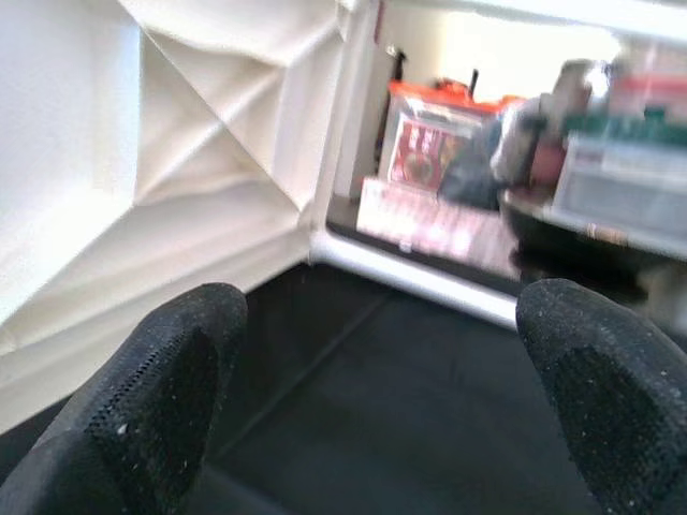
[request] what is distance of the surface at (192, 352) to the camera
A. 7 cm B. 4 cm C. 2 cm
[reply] A.
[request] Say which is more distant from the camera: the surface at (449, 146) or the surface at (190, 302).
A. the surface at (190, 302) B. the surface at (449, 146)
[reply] B.
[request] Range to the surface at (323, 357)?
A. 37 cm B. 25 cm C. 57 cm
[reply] A.
